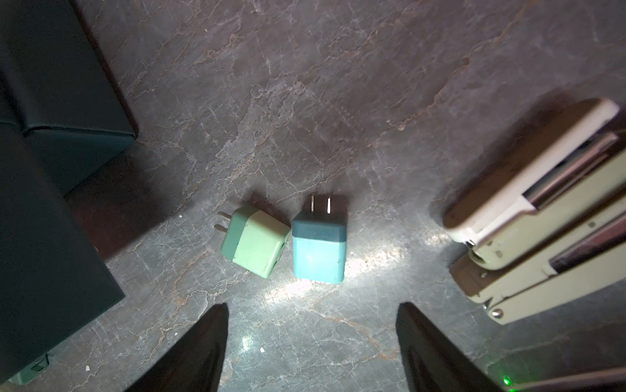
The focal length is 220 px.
Would you say the end effector should go up or down, in its camera view, to point directly at the beige stapler at (540,222)?

Up.

Exercise: find the lateral displacement from the fingertips to the beige stapler at (540,222).

Right 134 mm.

Should you shift left or right to be lined up with the green plug at (255,238)?

Left.

Are you pointing at the teal-blue plug at (318,230) closely enough that the miss is under 20 mm?

Yes.

From the tips of the fingers, how far forward along the approach axis is the green plug at (255,238)?

77 mm.

Please tell me the depth of the teal-blue plug at (318,230) as seen from the camera.

160 mm.

